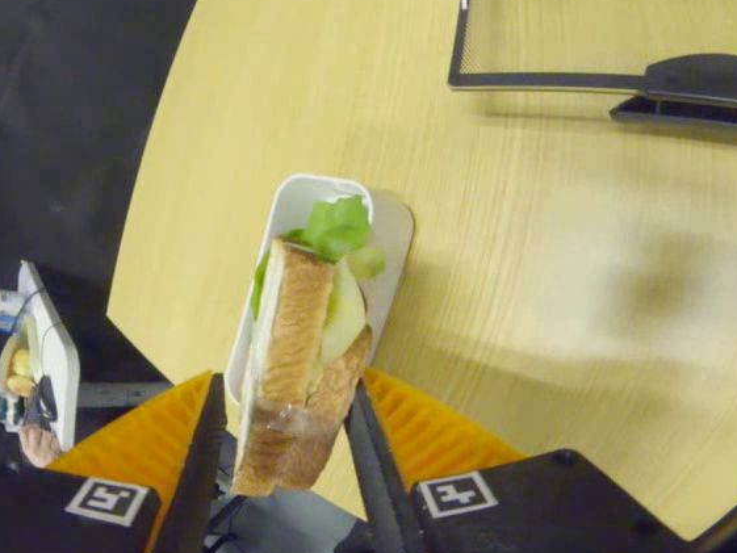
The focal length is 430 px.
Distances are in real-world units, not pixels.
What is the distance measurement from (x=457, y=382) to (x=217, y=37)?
0.482m

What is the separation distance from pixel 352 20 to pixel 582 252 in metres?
0.261

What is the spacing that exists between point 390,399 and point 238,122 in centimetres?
34.1

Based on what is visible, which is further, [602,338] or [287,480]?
[602,338]

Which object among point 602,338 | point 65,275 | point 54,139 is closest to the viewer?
point 602,338

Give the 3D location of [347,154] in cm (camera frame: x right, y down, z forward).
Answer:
(-1.3, -9.6, 28.5)

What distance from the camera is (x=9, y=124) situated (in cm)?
55.1

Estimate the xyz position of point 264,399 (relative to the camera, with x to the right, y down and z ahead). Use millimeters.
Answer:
(-29, 42, 119)

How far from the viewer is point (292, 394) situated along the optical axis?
0.122 m

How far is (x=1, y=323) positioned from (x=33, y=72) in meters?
0.627

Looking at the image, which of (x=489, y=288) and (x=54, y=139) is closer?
(x=489, y=288)

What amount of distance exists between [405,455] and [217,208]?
1.110 ft

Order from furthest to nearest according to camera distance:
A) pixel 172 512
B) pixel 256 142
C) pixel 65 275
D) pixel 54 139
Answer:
pixel 65 275 → pixel 54 139 → pixel 256 142 → pixel 172 512

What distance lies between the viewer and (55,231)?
0.738 m

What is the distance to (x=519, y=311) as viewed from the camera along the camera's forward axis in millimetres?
214

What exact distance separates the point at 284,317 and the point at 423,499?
6.8 cm

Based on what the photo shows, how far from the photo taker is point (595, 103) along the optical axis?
0.186 metres

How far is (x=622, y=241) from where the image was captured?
182 mm

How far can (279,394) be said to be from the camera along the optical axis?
0.120m

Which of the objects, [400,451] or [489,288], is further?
[489,288]

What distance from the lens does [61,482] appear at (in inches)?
2.56

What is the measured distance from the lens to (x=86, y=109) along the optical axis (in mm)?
649

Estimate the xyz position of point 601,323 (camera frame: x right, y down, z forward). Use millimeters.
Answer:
(114, 30, 188)
